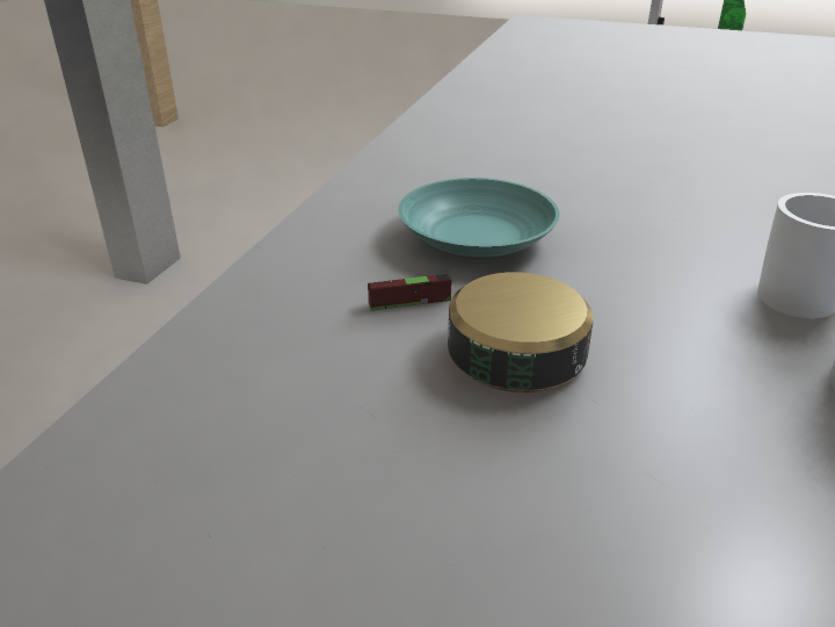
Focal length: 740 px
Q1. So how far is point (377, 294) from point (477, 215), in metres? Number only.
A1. 0.158

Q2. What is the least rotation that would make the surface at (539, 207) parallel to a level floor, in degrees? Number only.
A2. 50

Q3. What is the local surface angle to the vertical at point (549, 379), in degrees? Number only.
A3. 0

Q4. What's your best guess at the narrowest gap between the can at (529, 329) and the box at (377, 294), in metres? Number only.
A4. 0.028

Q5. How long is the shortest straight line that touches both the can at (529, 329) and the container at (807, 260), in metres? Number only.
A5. 0.140

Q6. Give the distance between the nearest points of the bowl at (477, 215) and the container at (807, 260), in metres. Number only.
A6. 0.143

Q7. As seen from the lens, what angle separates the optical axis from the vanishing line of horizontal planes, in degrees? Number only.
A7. 33

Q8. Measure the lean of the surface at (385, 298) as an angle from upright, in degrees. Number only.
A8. 0

